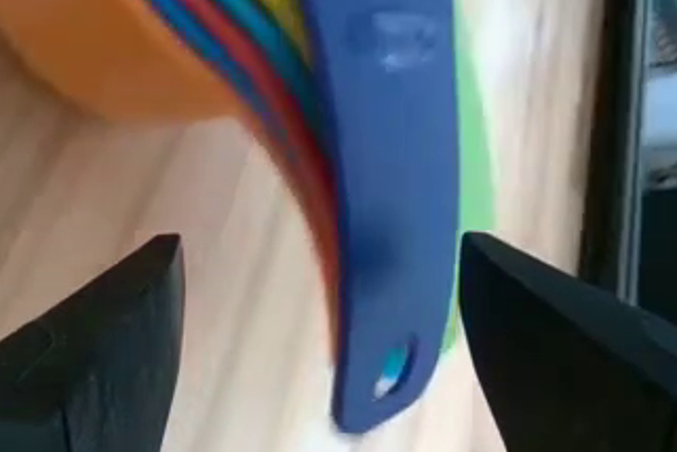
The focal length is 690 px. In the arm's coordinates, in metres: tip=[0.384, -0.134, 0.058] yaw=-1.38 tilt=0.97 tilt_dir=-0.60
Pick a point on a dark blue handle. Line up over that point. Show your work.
Dark blue handle: at (393, 180)
Going straight down, the gripper lands at: (330, 259)
Offset right in the picture ≈ 0.005 m
Offset up in the picture ≈ 0.012 m
Picture right, in the arm's axes = (cos(yaw), sin(yaw)) = (cos(-1.38), sin(-1.38)) = (0.190, -0.982)
Picture up, in the arm's axes = (-sin(yaw), cos(yaw)) = (0.982, 0.190)
Move = offset right * picture right + offset up * picture up = 0.005 * (0.190, -0.982) + 0.012 * (0.982, 0.190) = (0.013, -0.003) m
Target = tip + move = (0.384, -0.134) + (0.013, -0.003) = (0.397, -0.137) m
Distance to move = sqrt(0.013^2 + (-0.003)^2) = 0.013 m
Already lined up (within 0.02 m)? 0.013 < 0.02, so yes
